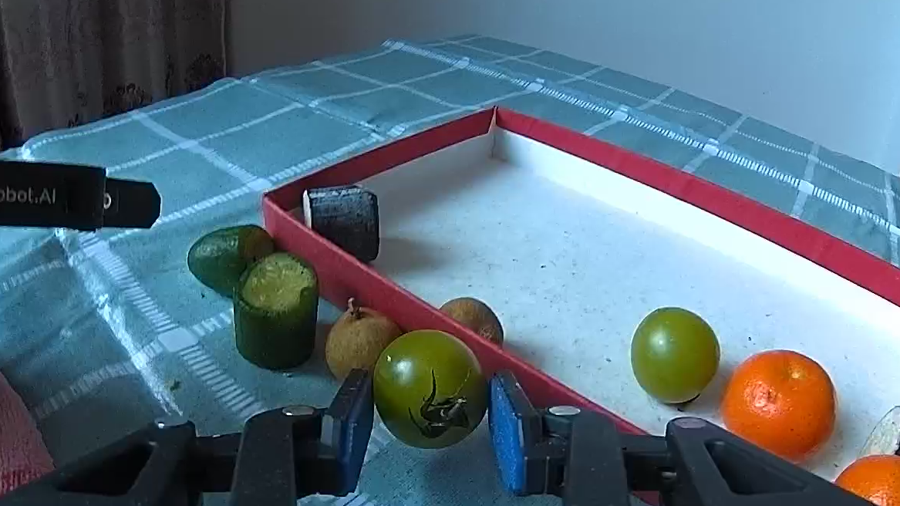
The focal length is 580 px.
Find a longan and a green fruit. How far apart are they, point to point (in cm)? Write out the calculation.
Longan: pixel (359, 343), depth ≈ 19.1 cm
Green fruit: pixel (220, 258), depth ≈ 23.1 cm
Gap in the image plane ≈ 6.9 cm
Depth gap = 23.1 - 19.1 = 4.0 cm
Total distance = sqrt(gap in the image plane^2 + depth gap^2) = sqrt(6.9^2 + 4.0^2) = 8.0 cm
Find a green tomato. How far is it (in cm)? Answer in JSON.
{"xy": [430, 386], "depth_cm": 13.2}
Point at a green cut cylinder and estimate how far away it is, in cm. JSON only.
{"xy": [276, 311], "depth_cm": 19.7}
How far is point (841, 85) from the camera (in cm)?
65.6
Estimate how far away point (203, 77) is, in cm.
109.0
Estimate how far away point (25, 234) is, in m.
0.27
